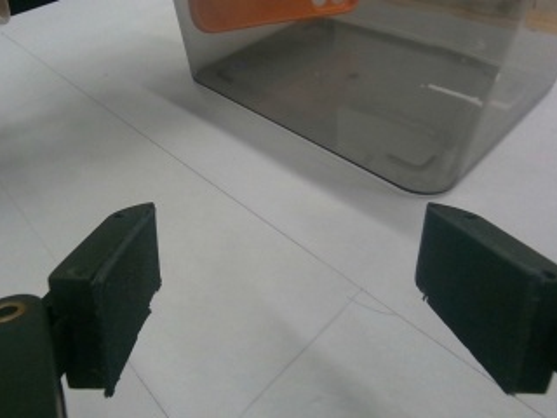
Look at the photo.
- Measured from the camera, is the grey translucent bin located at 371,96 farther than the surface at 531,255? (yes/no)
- Yes
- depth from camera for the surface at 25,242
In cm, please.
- 20 cm
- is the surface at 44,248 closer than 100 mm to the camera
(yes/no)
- No
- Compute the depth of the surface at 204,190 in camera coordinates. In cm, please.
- 22 cm
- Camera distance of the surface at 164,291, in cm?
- 18 cm
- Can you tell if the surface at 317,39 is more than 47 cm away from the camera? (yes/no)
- No
